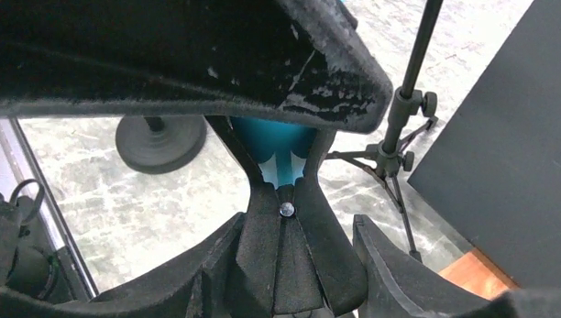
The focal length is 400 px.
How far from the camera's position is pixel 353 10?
0.617m

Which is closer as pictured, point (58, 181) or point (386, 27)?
point (58, 181)

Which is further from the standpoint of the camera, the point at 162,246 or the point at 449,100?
the point at 449,100

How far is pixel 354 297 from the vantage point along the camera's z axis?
102 millimetres

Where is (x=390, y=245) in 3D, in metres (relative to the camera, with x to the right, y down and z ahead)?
(0.030, 0.023, 0.105)

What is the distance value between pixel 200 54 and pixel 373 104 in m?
0.035

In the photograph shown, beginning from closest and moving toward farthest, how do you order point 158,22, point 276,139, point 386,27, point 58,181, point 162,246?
1. point 158,22
2. point 276,139
3. point 162,246
4. point 58,181
5. point 386,27

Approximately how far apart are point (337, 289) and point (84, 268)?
1.342 feet

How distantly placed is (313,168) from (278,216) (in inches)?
0.70

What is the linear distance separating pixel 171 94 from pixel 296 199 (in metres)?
0.050

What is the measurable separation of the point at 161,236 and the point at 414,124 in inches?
13.14

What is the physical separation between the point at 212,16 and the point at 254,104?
0.017 m

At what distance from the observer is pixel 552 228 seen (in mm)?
321

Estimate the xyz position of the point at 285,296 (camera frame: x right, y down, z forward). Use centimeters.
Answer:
(0.1, 3.6, 10.3)

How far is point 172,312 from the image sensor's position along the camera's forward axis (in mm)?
68

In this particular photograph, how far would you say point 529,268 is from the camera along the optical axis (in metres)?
0.349

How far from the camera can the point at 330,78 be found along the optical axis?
7.7cm

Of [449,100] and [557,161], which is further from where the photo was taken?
[449,100]

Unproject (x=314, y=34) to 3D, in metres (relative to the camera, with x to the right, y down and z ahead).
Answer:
(0.006, -0.022, 0.071)

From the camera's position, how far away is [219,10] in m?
0.067

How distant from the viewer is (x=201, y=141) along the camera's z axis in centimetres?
50.2

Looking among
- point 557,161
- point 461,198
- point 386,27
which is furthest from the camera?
point 386,27

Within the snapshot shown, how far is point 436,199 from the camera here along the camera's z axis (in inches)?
15.94
